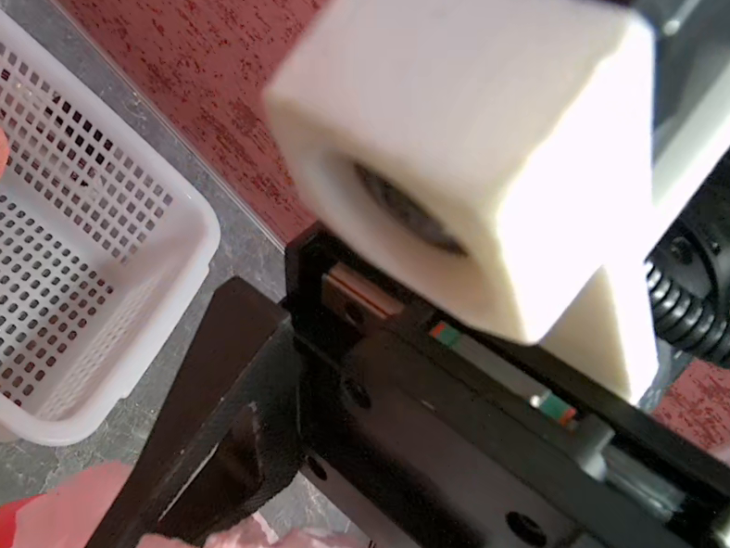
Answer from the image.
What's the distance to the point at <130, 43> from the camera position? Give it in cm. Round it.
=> Roughly 77 cm.
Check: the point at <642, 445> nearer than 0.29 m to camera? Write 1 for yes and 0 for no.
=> 1
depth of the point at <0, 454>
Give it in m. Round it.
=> Roughly 0.38 m.
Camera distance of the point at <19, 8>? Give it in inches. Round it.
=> Roughly 26 in.
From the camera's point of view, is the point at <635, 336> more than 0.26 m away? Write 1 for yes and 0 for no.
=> 0
